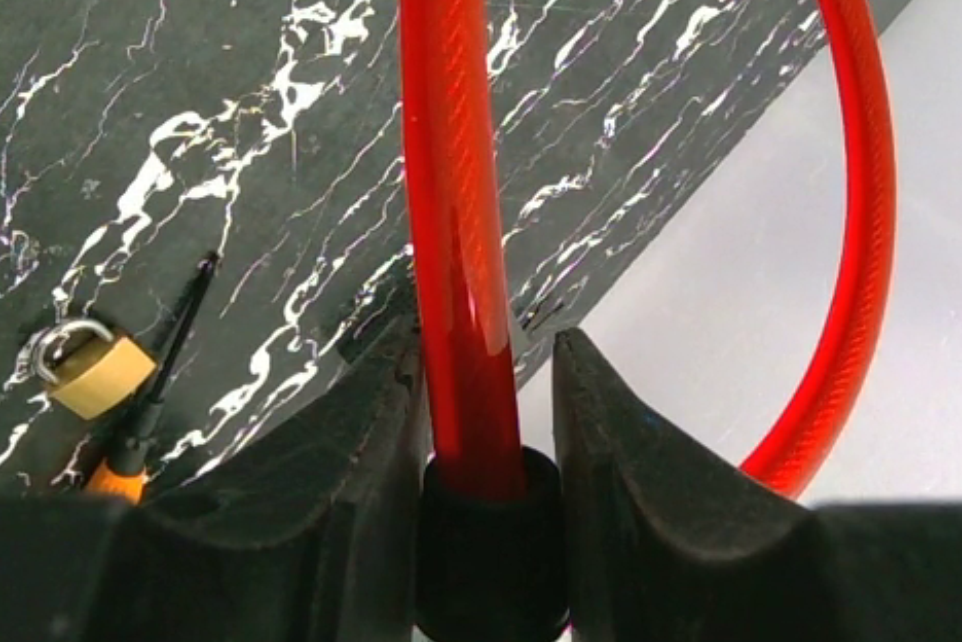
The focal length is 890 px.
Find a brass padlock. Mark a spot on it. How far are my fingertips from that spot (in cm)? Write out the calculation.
Where the fingertips would meet: pixel (489, 343), depth ≈ 14.9 cm
Brass padlock: pixel (93, 373), depth ≈ 36.4 cm
Ahead = object depth - fingertip depth = 36.4 - 14.9 = 21.5 cm
Right of the fingertips ≈ -16.6 cm
Down from the fingertips ≈ 3.8 cm
Total distance = √(ahead² + right² + down²) = √(21.5² + (-16.6)² + 3.8²) = 27.4 cm
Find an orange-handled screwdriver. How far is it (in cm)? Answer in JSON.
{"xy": [136, 424], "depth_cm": 41.4}
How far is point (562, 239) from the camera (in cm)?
65.3
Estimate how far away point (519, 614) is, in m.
0.116
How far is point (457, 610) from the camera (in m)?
0.116
